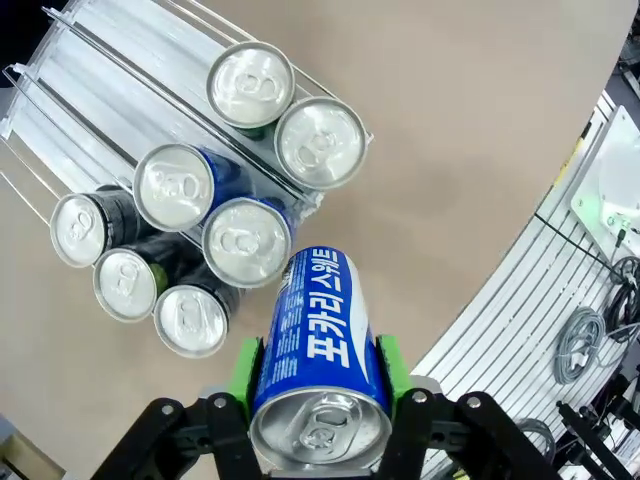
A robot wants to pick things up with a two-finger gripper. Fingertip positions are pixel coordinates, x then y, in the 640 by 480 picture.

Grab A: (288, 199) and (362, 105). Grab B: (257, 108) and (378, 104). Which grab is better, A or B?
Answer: A

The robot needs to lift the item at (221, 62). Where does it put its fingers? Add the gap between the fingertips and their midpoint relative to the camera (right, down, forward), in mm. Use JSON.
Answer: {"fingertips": [[254, 156], [318, 82]], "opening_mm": 63, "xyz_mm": [-22, -79, 219]}

